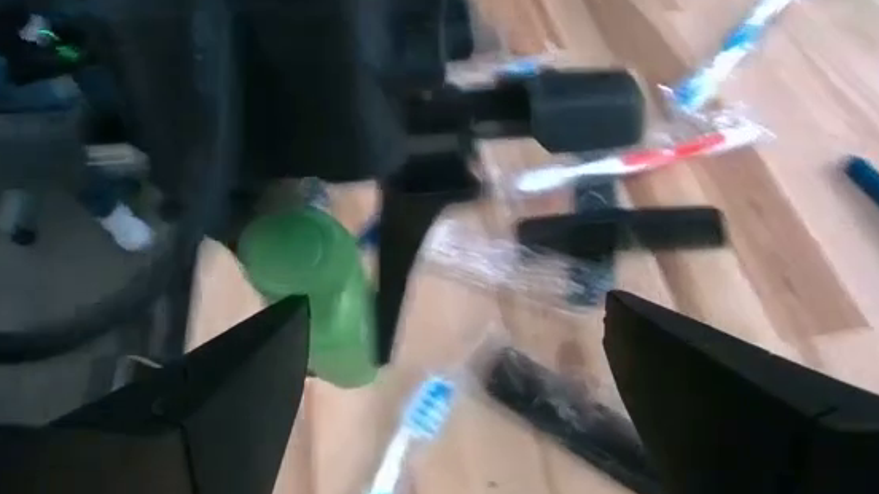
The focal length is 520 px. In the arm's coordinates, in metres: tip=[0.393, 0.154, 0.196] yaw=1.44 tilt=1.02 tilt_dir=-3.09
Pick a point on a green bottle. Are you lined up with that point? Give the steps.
Green bottle: at (298, 254)
Going straight down, the gripper lands at: (549, 478)
Offset right in the picture ≈ -0.037 m
Offset up in the picture ≈ 0.016 m
Picture right, in the arm's axes = (cos(yaw), sin(yaw)) = (cos(1.44), sin(1.44)) = (0.130, 0.991)
Picture up, in the arm's axes = (-sin(yaw), cos(yaw)) = (-0.991, 0.130)
Move = offset right × picture right + offset up × picture up = -0.037 × (0.130, 0.991) + 0.016 × (-0.991, 0.130) = (-0.021, -0.035) m
New position = tip + move = (0.393, 0.154) + (-0.021, -0.035) = (0.372, 0.119) m
Distance to move = √((-0.021)² + (-0.035)²) = 0.041 m
Lined up (within 0.02 m)? 0.041 ≥ 0.02, so no
